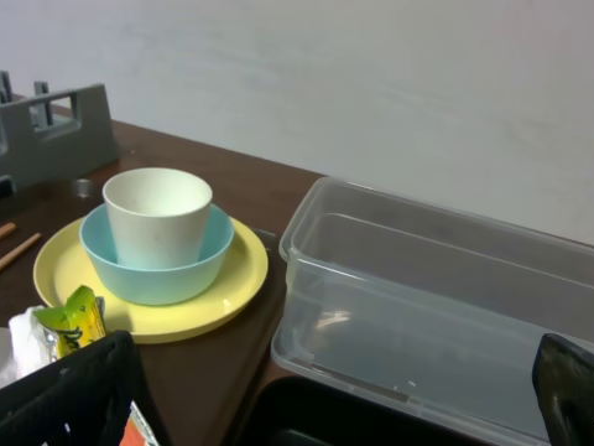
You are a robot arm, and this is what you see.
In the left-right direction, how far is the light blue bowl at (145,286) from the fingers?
Left by 14.0 cm.

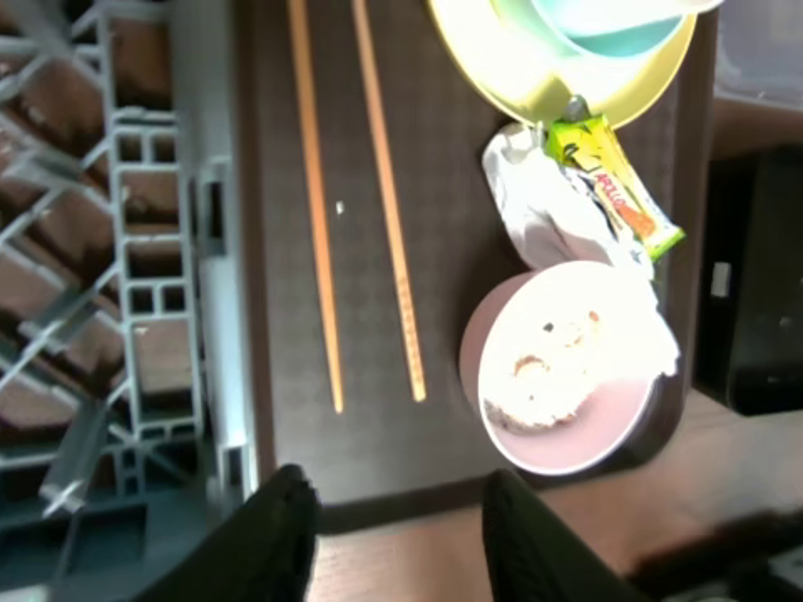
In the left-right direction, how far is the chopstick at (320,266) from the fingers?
Left by 4.0 cm.

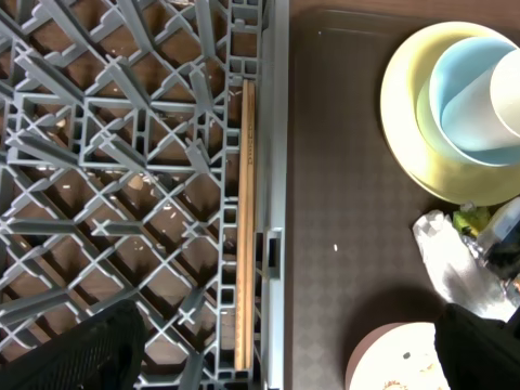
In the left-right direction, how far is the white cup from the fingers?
Right by 16.9 cm.

